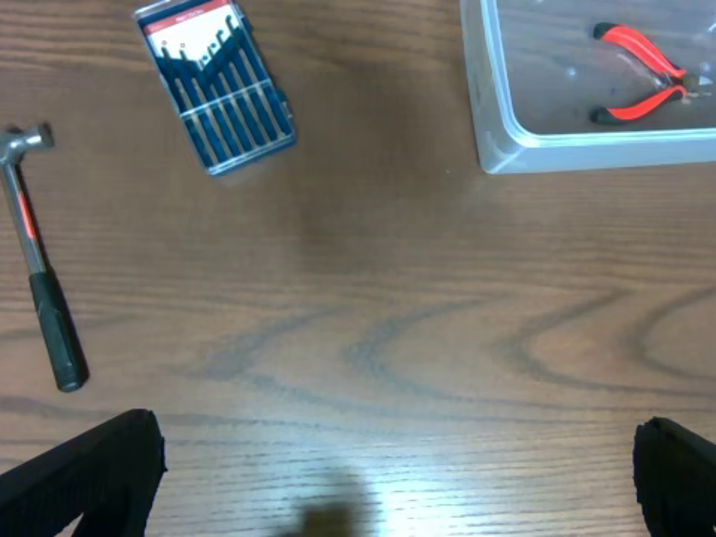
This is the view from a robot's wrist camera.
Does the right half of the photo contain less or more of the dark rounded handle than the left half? Less.
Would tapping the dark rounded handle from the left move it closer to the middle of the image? Yes.
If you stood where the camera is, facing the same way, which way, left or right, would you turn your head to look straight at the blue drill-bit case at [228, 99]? Left.
